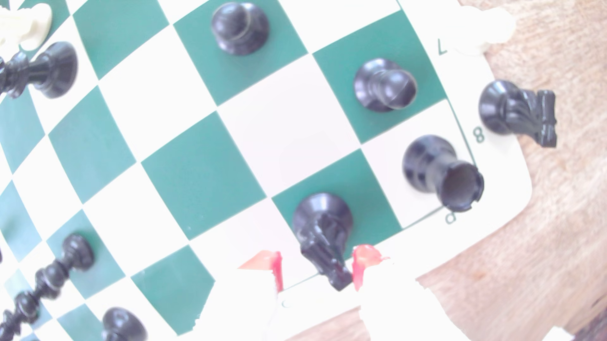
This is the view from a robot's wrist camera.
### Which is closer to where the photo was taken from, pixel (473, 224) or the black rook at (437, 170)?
black rook at (437, 170)

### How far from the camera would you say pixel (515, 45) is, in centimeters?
12.9

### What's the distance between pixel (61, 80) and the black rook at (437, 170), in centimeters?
14.3

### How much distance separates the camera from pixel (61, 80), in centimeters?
11.7

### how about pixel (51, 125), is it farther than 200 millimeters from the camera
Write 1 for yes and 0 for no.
0

